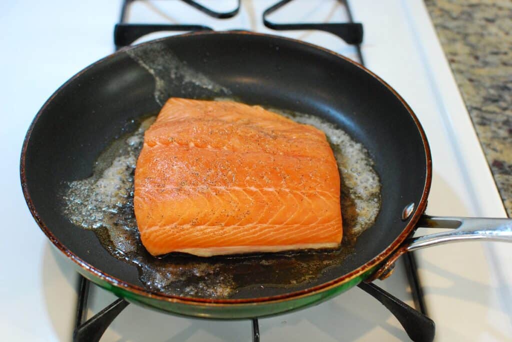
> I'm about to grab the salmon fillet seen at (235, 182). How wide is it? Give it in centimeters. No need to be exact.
Around 16 centimeters across.
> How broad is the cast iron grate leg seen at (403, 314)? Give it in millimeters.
13 millimeters, roughly.
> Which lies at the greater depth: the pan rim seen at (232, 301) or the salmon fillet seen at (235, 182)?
The salmon fillet is further away.
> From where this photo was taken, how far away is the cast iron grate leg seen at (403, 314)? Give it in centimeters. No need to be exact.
Maybe 51 centimeters.
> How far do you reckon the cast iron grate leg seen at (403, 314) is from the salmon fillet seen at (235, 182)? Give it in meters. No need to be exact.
approx 0.16 meters
